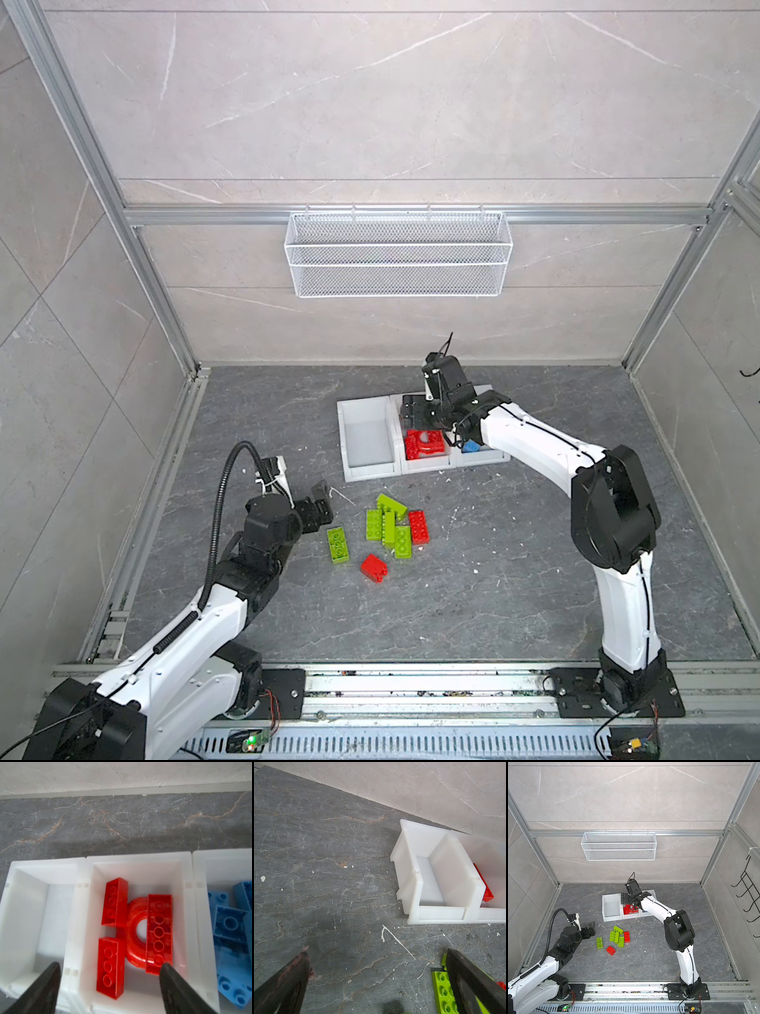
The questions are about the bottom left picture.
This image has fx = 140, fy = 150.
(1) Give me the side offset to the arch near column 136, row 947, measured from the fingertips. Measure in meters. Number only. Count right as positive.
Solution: +0.036
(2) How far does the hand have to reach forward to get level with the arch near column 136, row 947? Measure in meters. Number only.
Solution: 0.076
